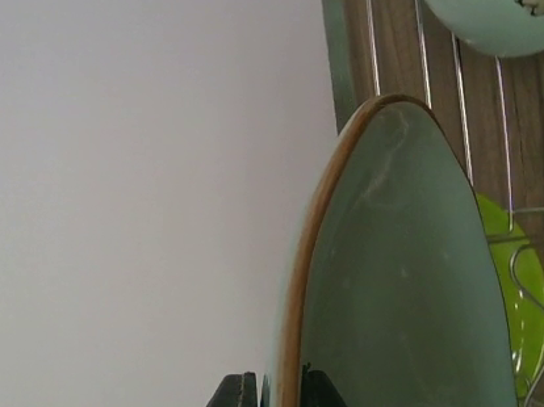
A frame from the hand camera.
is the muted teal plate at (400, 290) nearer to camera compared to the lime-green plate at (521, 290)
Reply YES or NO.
YES
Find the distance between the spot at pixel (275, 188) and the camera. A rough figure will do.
43 centimeters
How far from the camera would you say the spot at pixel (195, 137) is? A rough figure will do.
40 centimeters
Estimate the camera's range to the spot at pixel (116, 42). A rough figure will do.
38 centimeters
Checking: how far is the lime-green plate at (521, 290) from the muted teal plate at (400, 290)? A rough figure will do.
17 centimeters
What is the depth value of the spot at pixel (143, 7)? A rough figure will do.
39 centimeters
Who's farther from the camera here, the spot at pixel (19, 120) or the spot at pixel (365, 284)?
the spot at pixel (19, 120)
